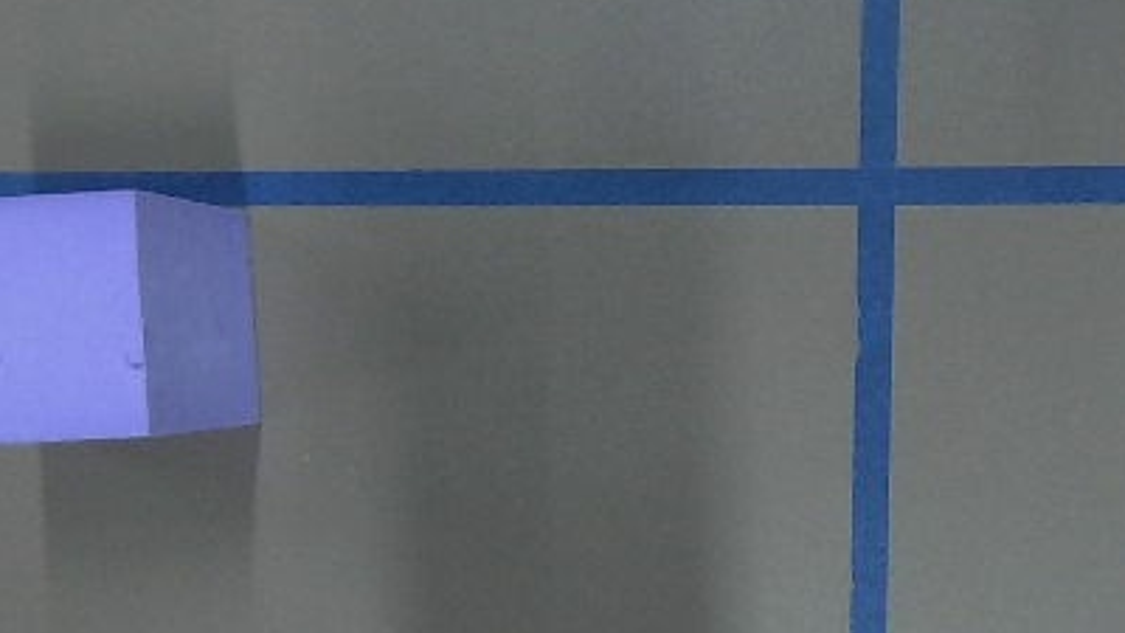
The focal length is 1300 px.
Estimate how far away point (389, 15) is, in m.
0.365
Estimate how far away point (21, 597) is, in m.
0.381
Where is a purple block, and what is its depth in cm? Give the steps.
Position in the image: (77, 313)
Edge pixels: (74, 192), (87, 439)
Apparent size = sqrt((87 - 74)^2 + (439 - 192)^2) = 247 px
True size ≈ 6.0 cm
Depth = focal length * true size / apparent size = 1300 * 6.0 / 247 = 31.6 cm
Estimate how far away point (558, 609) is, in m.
0.364
